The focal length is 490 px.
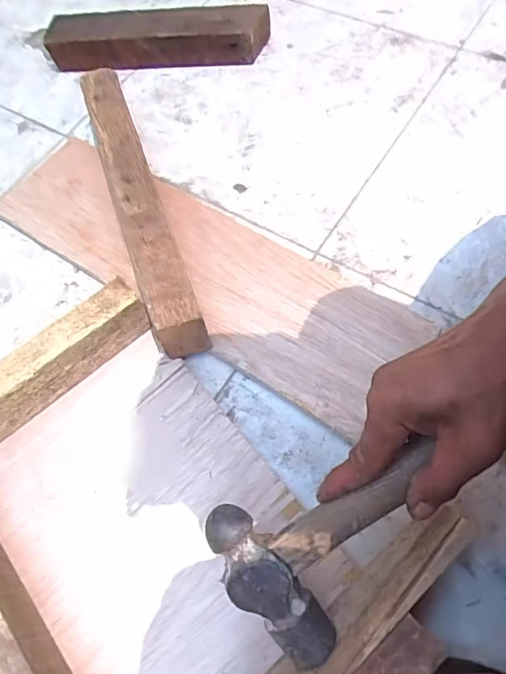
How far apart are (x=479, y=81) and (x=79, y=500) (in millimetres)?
705

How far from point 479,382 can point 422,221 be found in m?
0.346

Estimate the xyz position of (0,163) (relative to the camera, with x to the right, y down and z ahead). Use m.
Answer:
(-0.330, -0.226, 0.643)

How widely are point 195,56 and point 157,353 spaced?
1.430ft

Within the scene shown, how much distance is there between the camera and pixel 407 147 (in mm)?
619

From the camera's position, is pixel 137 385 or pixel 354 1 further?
pixel 354 1

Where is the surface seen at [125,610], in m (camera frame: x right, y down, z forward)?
(-0.105, 0.225, 0.404)

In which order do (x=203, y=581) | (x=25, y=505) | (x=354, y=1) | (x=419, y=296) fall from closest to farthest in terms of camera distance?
(x=203, y=581) → (x=25, y=505) → (x=419, y=296) → (x=354, y=1)

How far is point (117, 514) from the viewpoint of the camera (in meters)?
0.434

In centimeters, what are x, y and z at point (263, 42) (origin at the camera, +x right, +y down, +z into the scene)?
(1.5, -40.7, 68.0)

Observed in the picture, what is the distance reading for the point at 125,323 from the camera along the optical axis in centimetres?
47.2

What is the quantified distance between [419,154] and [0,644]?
649 millimetres

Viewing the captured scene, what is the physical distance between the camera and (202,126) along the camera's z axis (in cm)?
64.5

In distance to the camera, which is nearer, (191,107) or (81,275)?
(81,275)

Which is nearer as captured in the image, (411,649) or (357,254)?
(411,649)

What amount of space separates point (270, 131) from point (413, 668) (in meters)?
0.580

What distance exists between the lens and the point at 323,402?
1.531 ft

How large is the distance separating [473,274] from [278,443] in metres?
0.281

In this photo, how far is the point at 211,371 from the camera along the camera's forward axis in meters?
0.503

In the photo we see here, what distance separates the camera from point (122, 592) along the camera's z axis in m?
0.410

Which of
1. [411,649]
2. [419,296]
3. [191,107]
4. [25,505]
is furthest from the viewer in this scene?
[191,107]

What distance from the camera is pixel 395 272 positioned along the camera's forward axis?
1.765 feet

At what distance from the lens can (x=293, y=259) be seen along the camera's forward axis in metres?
0.540
